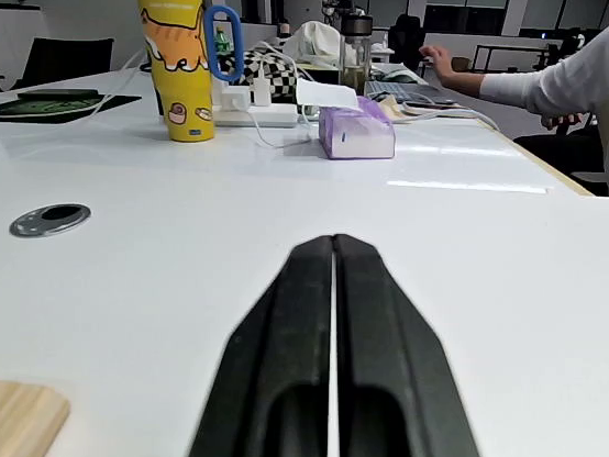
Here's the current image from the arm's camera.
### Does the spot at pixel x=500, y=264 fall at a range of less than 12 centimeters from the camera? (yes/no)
No

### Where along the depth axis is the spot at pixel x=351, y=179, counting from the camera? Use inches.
16.2 inches

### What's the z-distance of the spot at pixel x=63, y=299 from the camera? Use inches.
8.6 inches

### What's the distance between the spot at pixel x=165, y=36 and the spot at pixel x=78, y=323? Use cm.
41.0 centimeters

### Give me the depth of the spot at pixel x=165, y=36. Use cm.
46.3 centimeters

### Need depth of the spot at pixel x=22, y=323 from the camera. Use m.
0.201 meters

